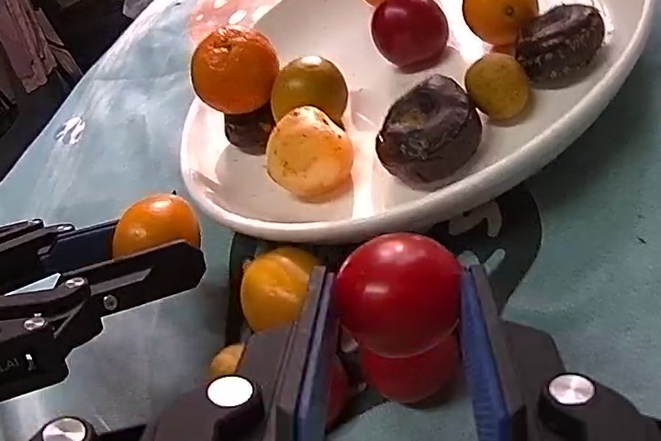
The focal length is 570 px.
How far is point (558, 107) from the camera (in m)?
0.23
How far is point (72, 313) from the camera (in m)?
0.14
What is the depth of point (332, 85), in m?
0.27
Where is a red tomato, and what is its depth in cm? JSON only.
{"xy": [397, 289], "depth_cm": 11.9}
